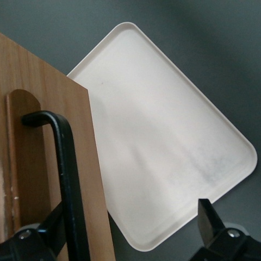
How far from the camera would you say the cream tray near (155, 141) is in cm?
roughly 38.7cm
For this image, determine the depth of the surface at (23, 177). (in cm)
roughly 14.3cm
How far off is the handle near (69, 173) from whoever took this picture in cm?
roughly 13.0cm
closer one? the surface at (51, 15) / the surface at (257, 18)
the surface at (257, 18)
Which has more distance from the camera: the surface at (53, 71) or the surface at (227, 11)?
the surface at (227, 11)
What's the distance to the surface at (140, 244) from the camera position in cm?
roughly 36.9cm
